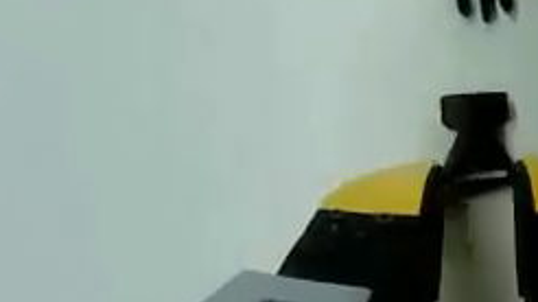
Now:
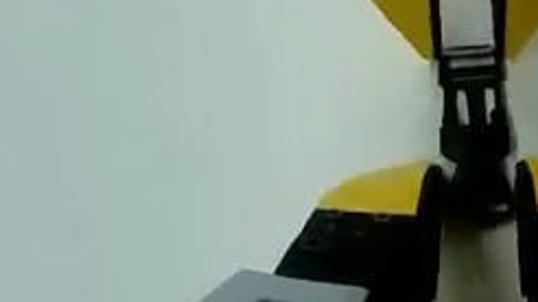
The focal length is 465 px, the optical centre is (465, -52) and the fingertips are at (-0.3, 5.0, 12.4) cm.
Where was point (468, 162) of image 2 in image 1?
[468, 132]
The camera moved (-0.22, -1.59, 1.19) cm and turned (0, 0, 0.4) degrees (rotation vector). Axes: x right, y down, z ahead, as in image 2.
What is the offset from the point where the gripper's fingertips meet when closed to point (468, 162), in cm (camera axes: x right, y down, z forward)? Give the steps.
In image 1: (468, 132)
Lens distortion: too large to triangulate
Estimated depth ≈ 12.3 cm
Right of the camera ≈ 0.1 cm
Down from the camera ≈ 6.1 cm
From the fingertips = (right, down, depth) - fingertips = (0.1, 6.1, 12.3) - (-0.3, 5.0, 12.4) = (0.4, 1.1, -0.1) cm
Would the fingertips close on that exact spot? maybe
